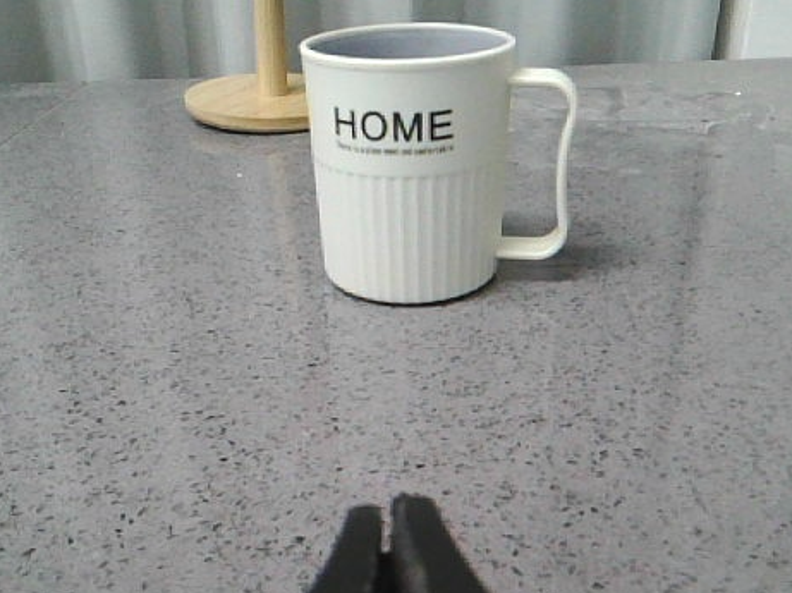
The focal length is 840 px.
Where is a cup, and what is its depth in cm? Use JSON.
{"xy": [408, 165], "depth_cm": 31.3}
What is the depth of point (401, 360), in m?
0.31
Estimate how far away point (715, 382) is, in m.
0.29
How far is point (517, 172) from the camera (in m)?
0.49
